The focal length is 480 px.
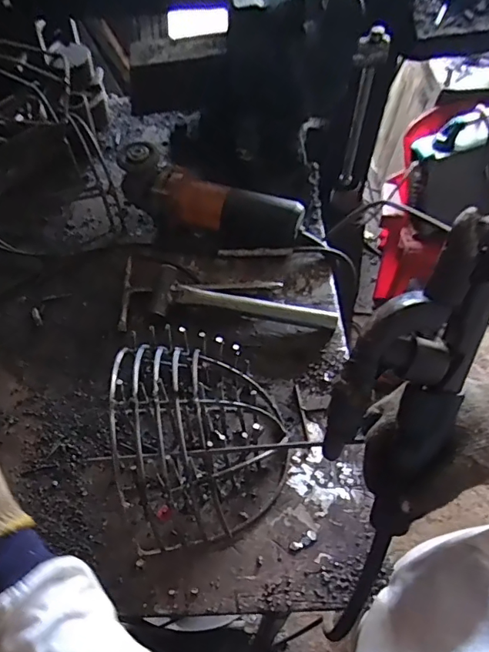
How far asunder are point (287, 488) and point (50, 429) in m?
0.291

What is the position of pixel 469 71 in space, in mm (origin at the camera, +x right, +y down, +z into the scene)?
(639, -692, 1741)

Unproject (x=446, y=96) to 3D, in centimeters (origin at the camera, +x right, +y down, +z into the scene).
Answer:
(59.3, -64.3, 177.5)

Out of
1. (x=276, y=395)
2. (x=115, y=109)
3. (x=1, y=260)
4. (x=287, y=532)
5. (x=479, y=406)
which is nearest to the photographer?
(x=479, y=406)

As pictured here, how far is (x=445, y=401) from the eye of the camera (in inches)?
13.27

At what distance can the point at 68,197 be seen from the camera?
2.683 feet

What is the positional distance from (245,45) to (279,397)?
1.652 ft

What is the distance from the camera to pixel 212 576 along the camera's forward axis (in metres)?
0.432

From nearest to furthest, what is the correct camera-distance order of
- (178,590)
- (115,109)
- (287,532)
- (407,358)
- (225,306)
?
1. (407,358)
2. (178,590)
3. (287,532)
4. (225,306)
5. (115,109)

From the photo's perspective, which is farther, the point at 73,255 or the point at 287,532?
the point at 73,255

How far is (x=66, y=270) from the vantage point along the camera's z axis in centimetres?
71.7

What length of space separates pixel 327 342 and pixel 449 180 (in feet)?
3.899

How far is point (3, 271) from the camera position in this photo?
27.92 inches

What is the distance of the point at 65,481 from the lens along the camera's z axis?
0.503 metres

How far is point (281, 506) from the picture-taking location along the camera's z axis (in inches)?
19.17

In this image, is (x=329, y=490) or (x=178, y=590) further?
(x=329, y=490)

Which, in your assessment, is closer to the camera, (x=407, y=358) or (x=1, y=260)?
(x=407, y=358)

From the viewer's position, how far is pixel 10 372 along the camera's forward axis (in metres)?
0.602

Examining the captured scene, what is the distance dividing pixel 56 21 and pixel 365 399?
152.5 centimetres

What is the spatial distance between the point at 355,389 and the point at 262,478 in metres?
0.225

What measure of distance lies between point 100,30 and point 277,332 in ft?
5.880

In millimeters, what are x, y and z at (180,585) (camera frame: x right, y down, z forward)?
(-63, 258, 424)

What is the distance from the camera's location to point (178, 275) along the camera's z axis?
67.6cm
